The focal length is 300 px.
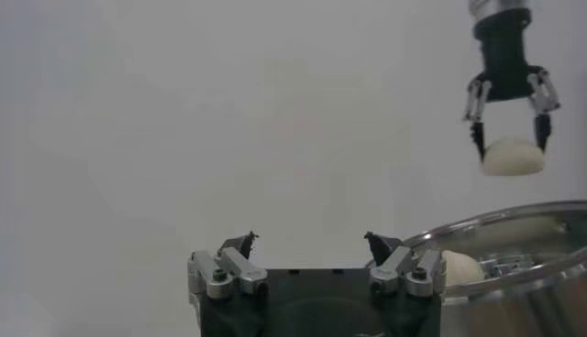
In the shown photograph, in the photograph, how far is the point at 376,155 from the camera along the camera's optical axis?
2.298ft

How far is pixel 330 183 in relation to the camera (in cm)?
68.6

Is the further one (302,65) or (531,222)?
(302,65)

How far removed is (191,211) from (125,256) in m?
0.17

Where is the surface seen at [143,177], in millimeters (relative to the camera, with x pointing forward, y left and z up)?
(651, 328, -16)

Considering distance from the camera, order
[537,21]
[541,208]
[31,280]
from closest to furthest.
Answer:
[541,208] < [31,280] < [537,21]

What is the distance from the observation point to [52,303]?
0.62 metres

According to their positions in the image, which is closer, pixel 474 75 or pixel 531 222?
pixel 531 222

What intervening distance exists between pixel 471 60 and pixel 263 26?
519mm

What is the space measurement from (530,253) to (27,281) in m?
0.93

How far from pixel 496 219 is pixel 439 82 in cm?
39.3

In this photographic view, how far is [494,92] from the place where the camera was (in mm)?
387

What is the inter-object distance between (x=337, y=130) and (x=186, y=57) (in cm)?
37.7

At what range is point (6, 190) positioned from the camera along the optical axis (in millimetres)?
616

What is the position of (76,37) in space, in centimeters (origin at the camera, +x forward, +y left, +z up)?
(64.0, 46.9, 28.4)

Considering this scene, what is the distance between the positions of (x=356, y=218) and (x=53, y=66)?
73.2 centimetres

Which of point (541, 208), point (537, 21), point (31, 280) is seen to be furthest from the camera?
point (537, 21)

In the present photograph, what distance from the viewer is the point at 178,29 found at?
0.67 m

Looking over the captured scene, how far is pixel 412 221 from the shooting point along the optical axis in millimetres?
689

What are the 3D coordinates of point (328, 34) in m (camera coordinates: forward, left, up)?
(0.715, -0.080, 0.322)

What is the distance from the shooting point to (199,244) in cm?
65.4

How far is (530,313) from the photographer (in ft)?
0.80
